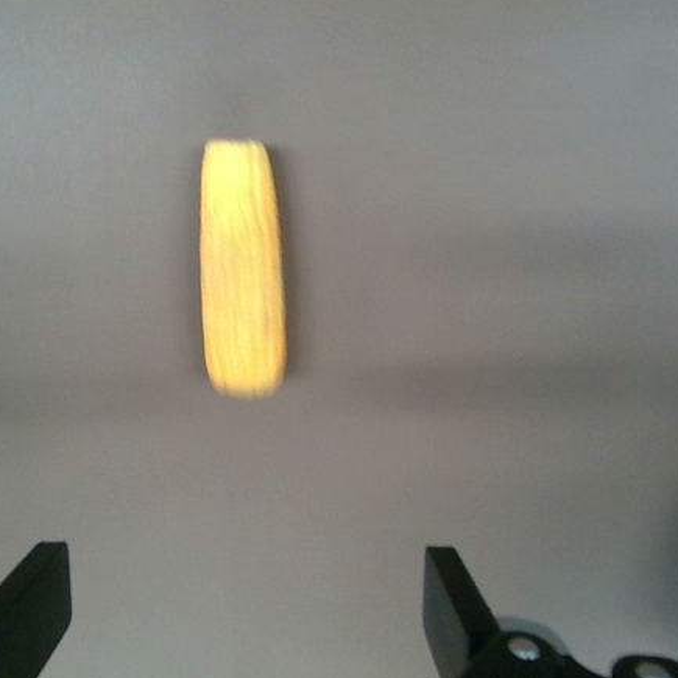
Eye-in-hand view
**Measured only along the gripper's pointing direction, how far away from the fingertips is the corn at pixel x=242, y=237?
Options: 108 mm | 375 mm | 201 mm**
201 mm

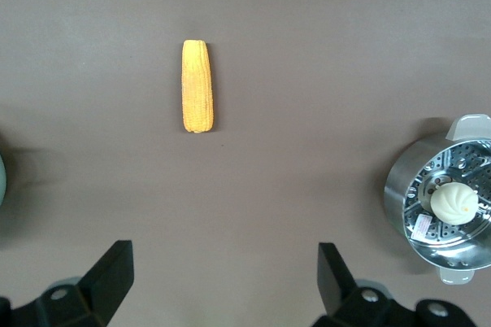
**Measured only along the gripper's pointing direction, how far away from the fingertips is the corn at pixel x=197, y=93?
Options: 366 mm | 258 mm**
366 mm

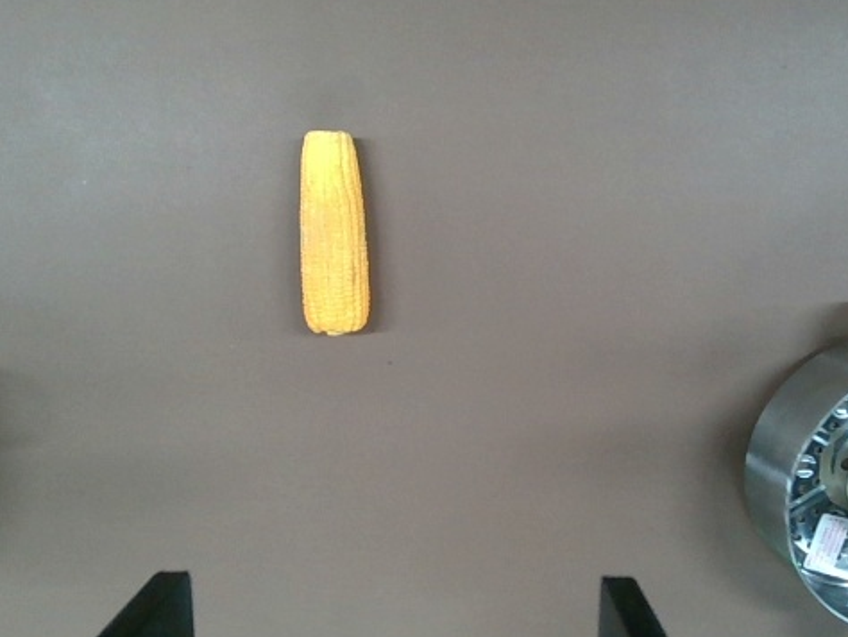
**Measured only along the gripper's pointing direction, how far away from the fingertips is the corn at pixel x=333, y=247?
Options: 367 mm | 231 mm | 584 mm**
367 mm

